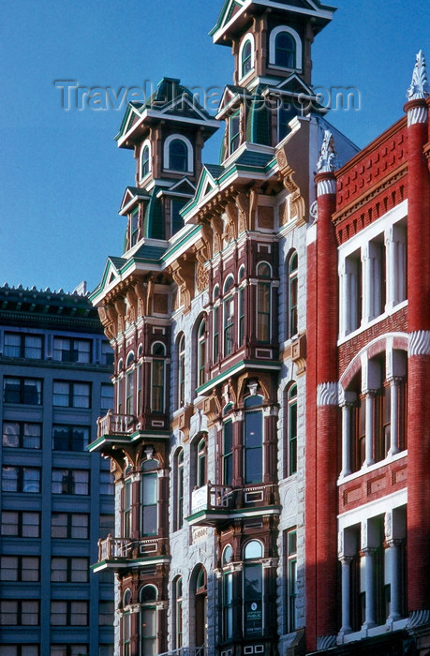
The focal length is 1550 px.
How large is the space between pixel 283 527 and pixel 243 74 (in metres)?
17.5

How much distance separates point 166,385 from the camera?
6028 cm

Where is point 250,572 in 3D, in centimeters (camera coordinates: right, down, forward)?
(114, 781, 4969)

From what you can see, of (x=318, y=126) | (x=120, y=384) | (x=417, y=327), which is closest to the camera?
(x=417, y=327)

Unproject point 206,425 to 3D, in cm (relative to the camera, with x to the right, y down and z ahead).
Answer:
(-30, 348, 5522)

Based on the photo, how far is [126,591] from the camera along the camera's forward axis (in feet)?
197

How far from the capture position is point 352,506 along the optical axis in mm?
44062

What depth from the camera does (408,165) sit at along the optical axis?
42219 mm

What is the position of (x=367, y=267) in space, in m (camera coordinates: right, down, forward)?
(4.40, -1.74, 44.75)

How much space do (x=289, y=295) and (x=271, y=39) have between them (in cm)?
1069

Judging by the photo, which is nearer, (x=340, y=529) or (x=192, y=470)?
(x=340, y=529)

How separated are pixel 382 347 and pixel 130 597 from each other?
20412mm

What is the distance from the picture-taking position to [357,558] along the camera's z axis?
145 ft

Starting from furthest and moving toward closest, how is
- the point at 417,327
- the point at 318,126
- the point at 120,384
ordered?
the point at 120,384 > the point at 318,126 > the point at 417,327

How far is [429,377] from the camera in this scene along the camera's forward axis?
4041 centimetres

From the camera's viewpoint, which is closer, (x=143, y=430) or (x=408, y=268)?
(x=408, y=268)

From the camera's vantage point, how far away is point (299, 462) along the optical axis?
47781 millimetres

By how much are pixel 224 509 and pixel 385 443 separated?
886cm

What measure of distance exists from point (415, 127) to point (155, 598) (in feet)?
77.9

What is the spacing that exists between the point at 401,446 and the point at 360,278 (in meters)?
6.38

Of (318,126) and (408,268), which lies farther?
(318,126)

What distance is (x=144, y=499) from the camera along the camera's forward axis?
2356 inches

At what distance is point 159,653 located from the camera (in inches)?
2264
